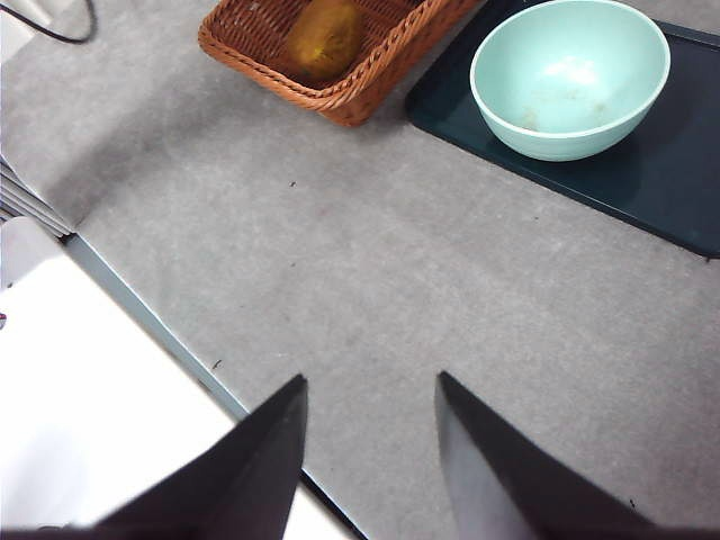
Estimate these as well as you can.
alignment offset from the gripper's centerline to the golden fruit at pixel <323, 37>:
38mm left; 98mm up.
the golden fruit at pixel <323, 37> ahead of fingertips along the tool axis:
356mm.
